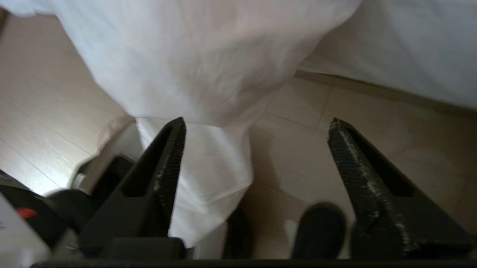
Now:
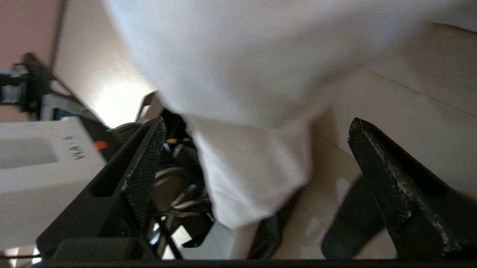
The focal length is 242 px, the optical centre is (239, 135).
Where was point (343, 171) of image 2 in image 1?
[289, 213]
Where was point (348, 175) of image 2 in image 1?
[294, 216]
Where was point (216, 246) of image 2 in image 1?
out of view
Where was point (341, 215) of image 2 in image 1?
[295, 256]
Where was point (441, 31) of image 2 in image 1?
[335, 87]
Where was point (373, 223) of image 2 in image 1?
[325, 257]
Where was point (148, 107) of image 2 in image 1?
[83, 176]
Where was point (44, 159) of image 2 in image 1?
out of view
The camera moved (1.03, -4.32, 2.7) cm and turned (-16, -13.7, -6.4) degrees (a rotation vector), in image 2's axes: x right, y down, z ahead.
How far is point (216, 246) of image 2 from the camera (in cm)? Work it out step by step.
Same point in image 1: out of view, so can't triangulate
Depth by eye ≈ 54.1 cm
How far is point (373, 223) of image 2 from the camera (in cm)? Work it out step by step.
Same point in image 1: (325, 257)
Lens distortion: small
Without the rotation = (325, 257) rotated by (16, 13.7, 6.4) degrees = (373, 201)
Shift in y = 201 - 223 = -22 px
Pixels from centre = 201 - 135 = 66 px
Depth = (focal length · move down - pixels from centre · move ahead) / shift = (242 · (-4.32) - 66 · 2.7) / (-22) = (-1045.44 - 178.2) / (-22) = -1223.64 / (-22) = 55.6 cm
